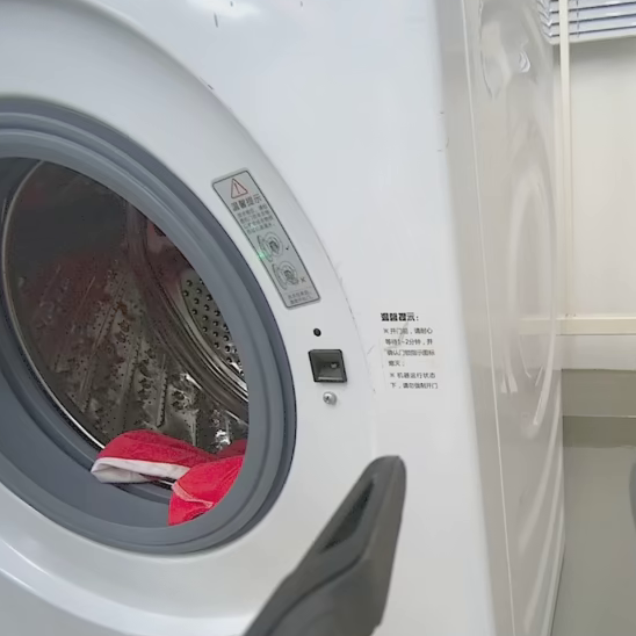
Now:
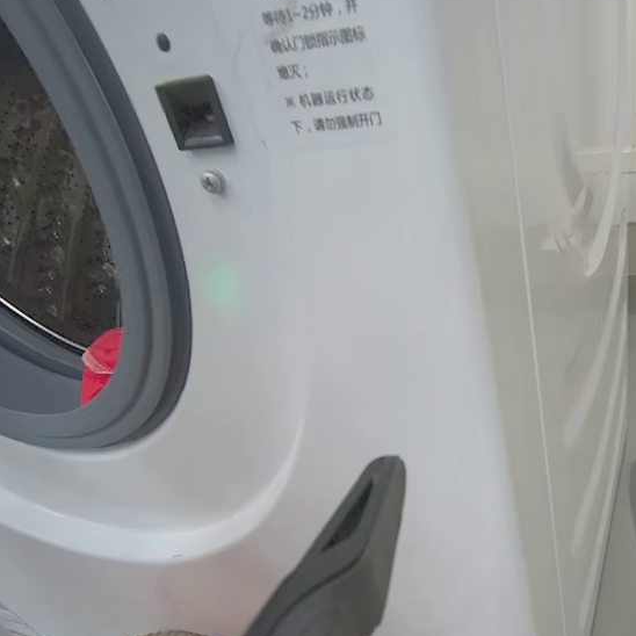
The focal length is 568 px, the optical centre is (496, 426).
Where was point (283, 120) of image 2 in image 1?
[386, 381]
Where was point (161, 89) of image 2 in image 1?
[310, 352]
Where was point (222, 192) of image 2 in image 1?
[333, 403]
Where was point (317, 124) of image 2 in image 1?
[404, 385]
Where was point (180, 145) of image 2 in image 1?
[315, 379]
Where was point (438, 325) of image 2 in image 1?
[454, 480]
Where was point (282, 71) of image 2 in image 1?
[391, 362]
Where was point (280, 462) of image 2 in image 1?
hidden
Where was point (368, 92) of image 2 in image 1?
[432, 375]
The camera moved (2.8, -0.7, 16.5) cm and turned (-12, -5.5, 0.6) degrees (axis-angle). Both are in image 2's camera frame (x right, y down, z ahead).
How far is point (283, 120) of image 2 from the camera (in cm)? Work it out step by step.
In image 1: (386, 381)
Lens distortion: small
With the camera's turn undone = (386, 381) rotated by (12, 5.5, -0.6) degrees = (438, 260)
Disparity in x = 438 - 283 = 155 px
Pixels from centre = 438 - 496 = -58 px
Depth = (focal length · move right - pixels from centre · move ahead) / disparity = (568 · 2.8 - (-58) · 16.5) / 155 = (1590.4 - (-957)) / 155 = 2547.4 / 155 = 16.4 cm
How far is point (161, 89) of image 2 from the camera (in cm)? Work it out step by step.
In image 1: (310, 352)
Lens distortion: too large to triangulate
Depth ≈ 18.6 cm
